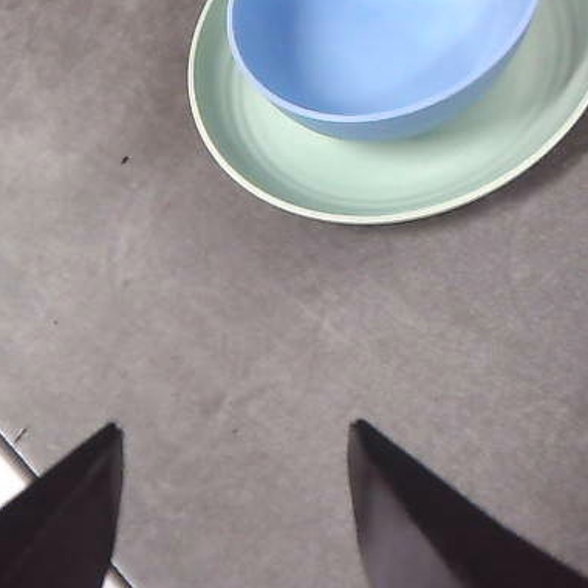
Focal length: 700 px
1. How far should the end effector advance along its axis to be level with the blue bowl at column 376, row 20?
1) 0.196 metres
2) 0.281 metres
2)
